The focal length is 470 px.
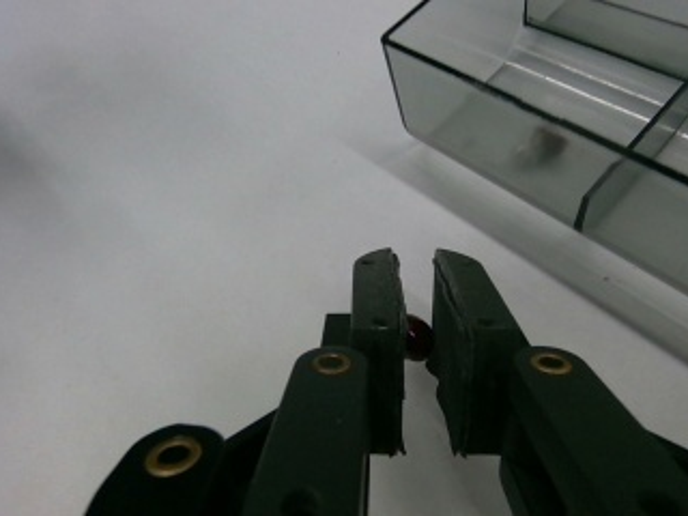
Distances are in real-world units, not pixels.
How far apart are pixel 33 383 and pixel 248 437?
125 mm

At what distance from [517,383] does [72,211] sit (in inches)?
7.22

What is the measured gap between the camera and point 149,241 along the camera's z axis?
0.169 meters

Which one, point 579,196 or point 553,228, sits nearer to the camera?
point 579,196

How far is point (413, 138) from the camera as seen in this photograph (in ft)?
0.521

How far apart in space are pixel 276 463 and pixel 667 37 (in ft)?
0.563

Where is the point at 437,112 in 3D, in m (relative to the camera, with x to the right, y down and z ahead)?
(0.025, -0.039, 0.124)

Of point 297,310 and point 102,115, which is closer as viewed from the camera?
point 297,310

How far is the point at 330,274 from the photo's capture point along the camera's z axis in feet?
0.465

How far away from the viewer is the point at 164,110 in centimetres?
20.4

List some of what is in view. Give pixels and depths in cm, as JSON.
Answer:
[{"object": "small bead", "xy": [416, 336], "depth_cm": 9.8}]

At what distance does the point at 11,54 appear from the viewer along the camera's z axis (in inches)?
10.45

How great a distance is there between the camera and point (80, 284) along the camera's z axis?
0.551 ft

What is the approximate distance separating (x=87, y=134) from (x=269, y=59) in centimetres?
8.7

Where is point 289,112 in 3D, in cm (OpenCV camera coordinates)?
(-2.1, -5.6, 18.2)

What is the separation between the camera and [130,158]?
0.195 meters

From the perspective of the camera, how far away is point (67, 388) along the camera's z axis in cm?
14.8

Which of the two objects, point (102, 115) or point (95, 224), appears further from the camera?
point (102, 115)
